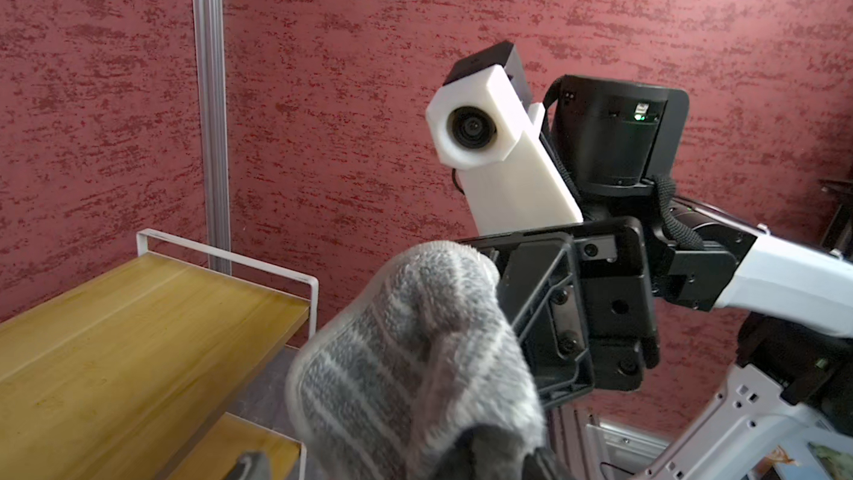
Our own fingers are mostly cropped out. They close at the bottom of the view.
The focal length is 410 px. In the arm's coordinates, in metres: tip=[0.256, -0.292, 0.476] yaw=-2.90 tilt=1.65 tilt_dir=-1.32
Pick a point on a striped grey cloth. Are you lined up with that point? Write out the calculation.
Striped grey cloth: at (390, 441)
Going straight down, the gripper lands: below the picture
Offset right in the picture ≈ 0.001 m
Offset up in the picture ≈ 0.030 m
Picture right, in the arm's axes = (cos(yaw), sin(yaw)) = (cos(-2.90), sin(-2.90)) = (-0.971, -0.239)
Picture up, in the arm's axes = (-sin(yaw), cos(yaw)) = (0.239, -0.971)
Move = offset right × picture right + offset up × picture up = 0.001 × (-0.971, -0.239) + 0.030 × (0.239, -0.971) = (0.006, -0.029) m
Goal = tip + move = (0.256, -0.292) + (0.006, -0.029) = (0.262, -0.321) m
Distance to move = √(0.006² + (-0.029)²) = 0.030 m
Lined up (within 0.02 m)? 0.030 ≥ 0.02, so no
